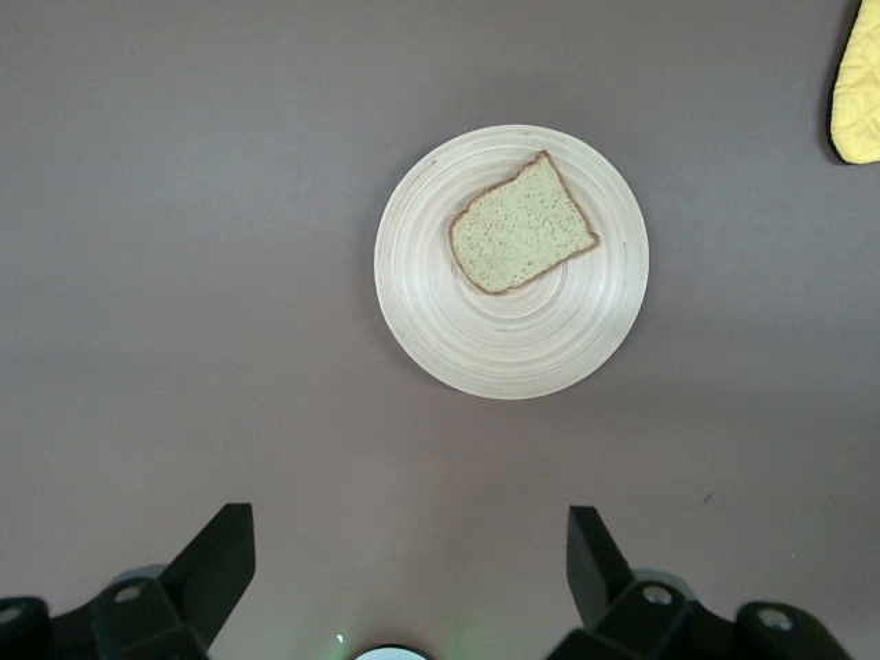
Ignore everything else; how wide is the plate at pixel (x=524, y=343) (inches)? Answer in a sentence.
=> The width across the plate at pixel (x=524, y=343) works out to 11.9 inches.
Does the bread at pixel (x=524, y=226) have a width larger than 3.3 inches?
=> yes
